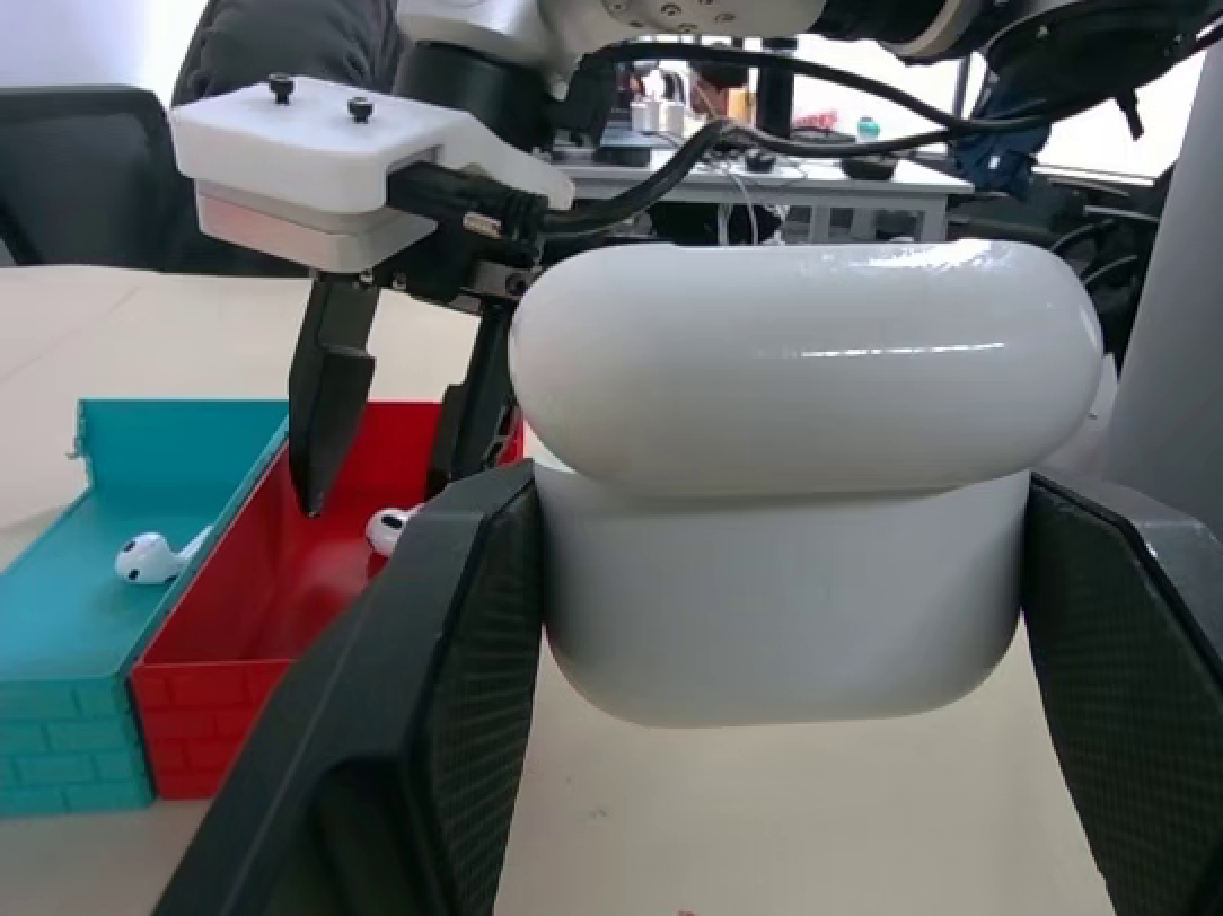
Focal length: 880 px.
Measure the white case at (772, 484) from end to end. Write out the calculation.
True span ≈ 5.0 cm
Opposite edges: (540, 489), (1027, 480)
Span in the image = √((1027 - 540)² + (489 - 480)²) = 487 px
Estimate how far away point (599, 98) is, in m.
0.277
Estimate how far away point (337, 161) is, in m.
0.170
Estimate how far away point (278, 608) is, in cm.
29.6
